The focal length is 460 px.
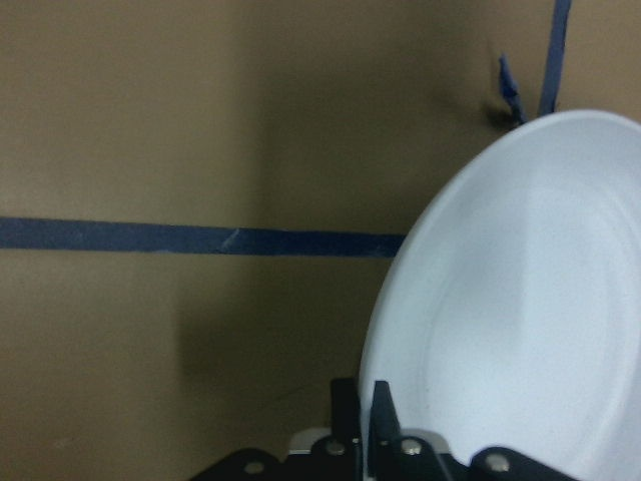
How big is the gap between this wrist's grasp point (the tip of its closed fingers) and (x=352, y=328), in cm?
3.9

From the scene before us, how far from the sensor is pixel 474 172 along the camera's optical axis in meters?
0.172

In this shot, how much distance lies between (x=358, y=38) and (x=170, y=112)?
0.244 feet

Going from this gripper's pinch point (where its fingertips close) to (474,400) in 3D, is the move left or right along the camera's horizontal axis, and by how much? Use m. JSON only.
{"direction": "right", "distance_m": 0.053}

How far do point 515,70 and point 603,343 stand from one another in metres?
0.142

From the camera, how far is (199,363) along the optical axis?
0.571 ft

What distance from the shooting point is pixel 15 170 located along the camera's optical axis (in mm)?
144

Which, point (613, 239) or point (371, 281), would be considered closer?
point (371, 281)

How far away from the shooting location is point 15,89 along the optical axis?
141 millimetres

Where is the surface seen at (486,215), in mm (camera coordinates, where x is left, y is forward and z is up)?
(-65, 185, 11)

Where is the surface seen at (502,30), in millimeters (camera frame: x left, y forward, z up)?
(-75, 195, 89)

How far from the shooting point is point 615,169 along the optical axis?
19.3 cm

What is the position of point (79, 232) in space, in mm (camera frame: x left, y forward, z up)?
(80, 153, 3)

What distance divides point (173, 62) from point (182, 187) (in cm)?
4.1

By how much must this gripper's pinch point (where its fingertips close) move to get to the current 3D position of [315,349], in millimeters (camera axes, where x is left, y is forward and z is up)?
(15, 29, 14)

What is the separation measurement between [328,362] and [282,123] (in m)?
0.097

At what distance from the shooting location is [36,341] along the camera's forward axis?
15.4cm

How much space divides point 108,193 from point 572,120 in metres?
0.166

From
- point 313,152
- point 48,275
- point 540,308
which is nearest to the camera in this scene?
point 48,275

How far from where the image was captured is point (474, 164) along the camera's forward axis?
0.172 metres

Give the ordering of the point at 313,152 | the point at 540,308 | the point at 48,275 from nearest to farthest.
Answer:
the point at 48,275 → the point at 313,152 → the point at 540,308

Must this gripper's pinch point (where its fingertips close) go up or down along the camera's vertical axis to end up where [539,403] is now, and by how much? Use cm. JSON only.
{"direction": "down", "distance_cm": 2.1}

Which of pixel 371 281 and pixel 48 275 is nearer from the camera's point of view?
pixel 48 275

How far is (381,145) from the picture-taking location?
0.605ft

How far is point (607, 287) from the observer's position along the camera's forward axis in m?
0.227

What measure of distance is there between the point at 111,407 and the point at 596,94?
24.6 centimetres

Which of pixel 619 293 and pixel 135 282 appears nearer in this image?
pixel 135 282
